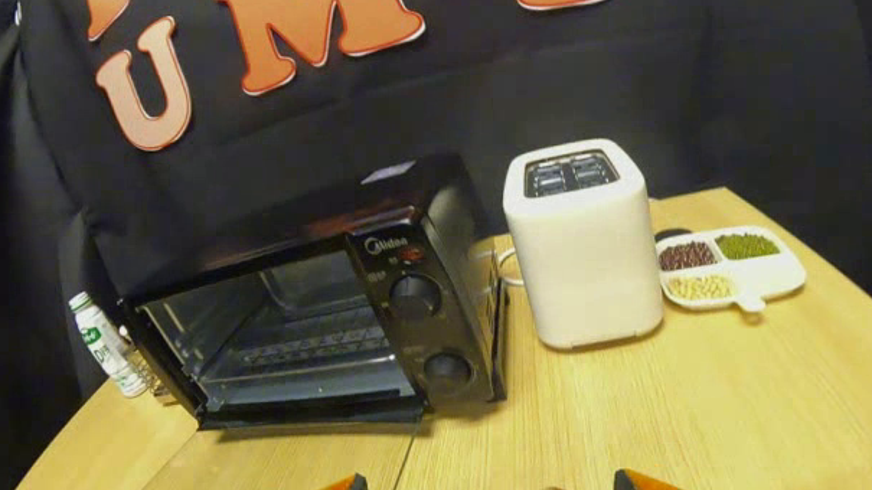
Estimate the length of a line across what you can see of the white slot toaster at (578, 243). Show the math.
True size ≈ 11.3 cm
Edge pixels: (516, 254), (652, 231)
Apparent size = sqrt((652 - 516)^2 + (254 - 231)^2) = 138 px
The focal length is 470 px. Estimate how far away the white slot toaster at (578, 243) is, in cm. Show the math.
Distance from the camera = focal length * true size / apparent size = 470 * 11.3 / 138 = 38.5 cm
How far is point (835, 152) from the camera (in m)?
0.631
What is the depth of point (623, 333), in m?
0.397
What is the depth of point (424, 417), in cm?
38.8
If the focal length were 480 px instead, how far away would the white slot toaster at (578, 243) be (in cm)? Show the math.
Distance from the camera = focal length * true size / apparent size = 480 * 11.3 / 138 = 39.3 cm
